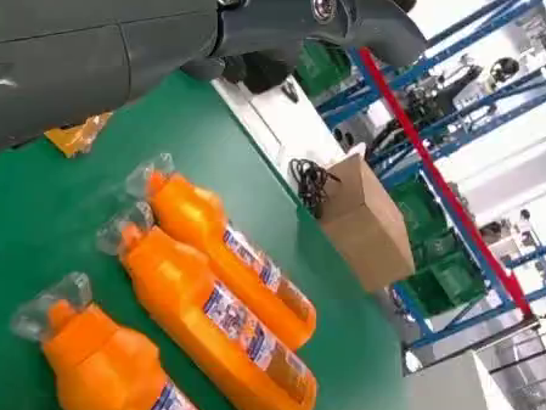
**Question:** At what distance from the camera does the point at (275, 57) appear?
A) 67.6 inches
B) 39.4 inches
**Answer:** B) 39.4 inches

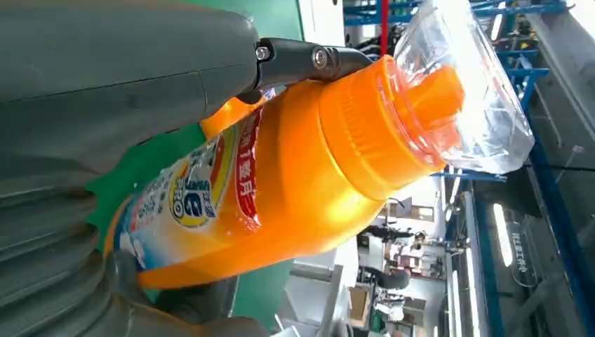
**Question:** At what distance from the camera does the point at (141, 170) appear?
A) 8.3 inches
B) 13.4 inches
**Answer:** B) 13.4 inches

